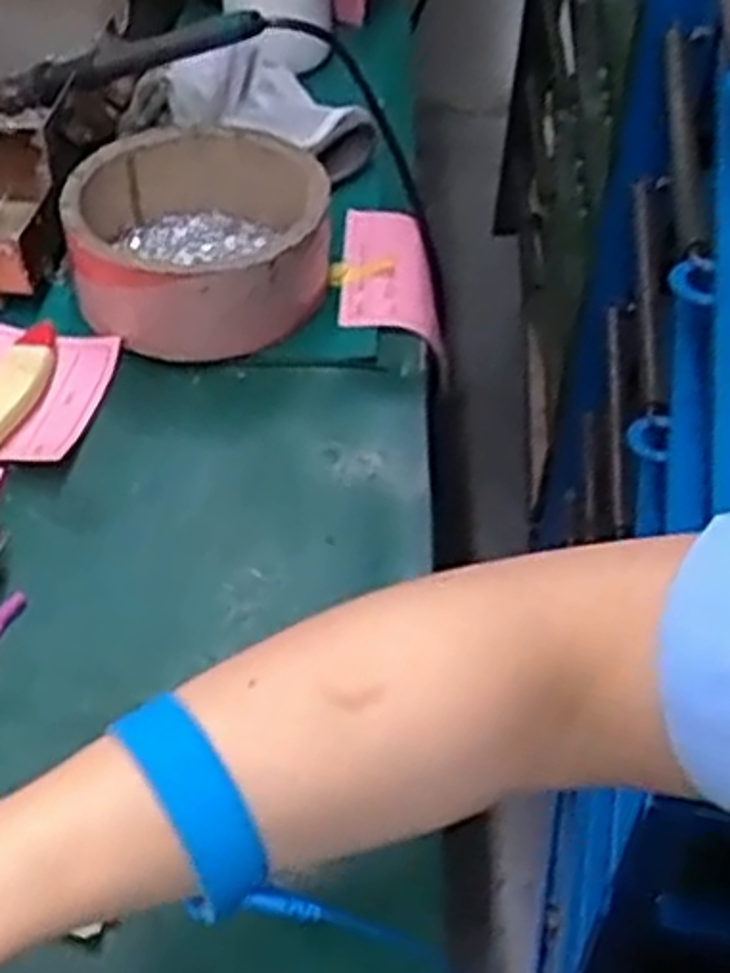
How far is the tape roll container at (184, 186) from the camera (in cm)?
59.6
